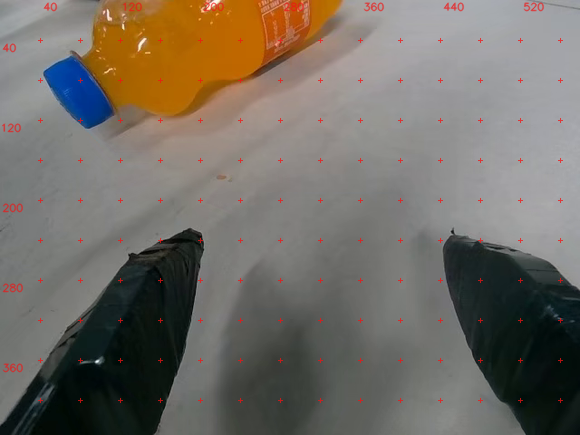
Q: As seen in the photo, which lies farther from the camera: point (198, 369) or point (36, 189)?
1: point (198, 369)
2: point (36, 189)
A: 2
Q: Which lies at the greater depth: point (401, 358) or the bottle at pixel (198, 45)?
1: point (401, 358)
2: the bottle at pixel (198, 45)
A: 2
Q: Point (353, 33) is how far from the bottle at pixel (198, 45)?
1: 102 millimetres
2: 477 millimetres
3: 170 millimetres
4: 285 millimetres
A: 1
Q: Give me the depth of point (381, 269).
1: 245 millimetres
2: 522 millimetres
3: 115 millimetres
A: 3
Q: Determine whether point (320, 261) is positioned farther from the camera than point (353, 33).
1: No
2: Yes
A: 1
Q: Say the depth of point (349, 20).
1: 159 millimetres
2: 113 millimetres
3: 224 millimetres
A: 3
